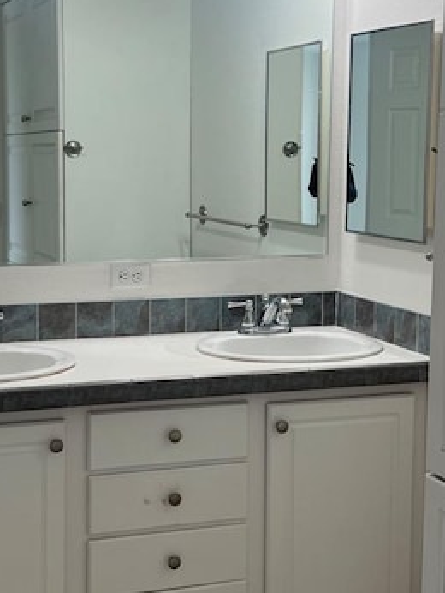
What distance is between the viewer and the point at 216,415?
2505 millimetres

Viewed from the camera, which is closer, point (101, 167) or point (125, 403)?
point (125, 403)

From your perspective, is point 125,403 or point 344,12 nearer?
point 125,403

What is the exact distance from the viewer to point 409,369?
2.64 metres

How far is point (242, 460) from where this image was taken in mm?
2542

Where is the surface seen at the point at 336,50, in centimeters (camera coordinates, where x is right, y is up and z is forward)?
(32, 69, 308)

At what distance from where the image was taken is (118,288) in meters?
2.92

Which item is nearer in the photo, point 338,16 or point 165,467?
point 165,467

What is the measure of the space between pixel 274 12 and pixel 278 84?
196 millimetres

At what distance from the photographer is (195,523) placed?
2522 mm

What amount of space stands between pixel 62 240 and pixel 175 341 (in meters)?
0.40

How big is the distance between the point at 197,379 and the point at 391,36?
1040 mm

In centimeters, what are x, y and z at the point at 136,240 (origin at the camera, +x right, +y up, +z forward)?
(-23, 15, 294)

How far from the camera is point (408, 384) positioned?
267cm

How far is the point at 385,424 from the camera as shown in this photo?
267cm

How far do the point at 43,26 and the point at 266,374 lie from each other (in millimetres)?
1072

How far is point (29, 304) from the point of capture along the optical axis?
9.28 feet

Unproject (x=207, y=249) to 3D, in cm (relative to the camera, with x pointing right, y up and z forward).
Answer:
(-4, 13, 303)

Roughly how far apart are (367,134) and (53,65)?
0.85 m

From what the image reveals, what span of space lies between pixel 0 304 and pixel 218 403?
68 centimetres

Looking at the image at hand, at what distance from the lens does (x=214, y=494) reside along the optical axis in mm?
2529
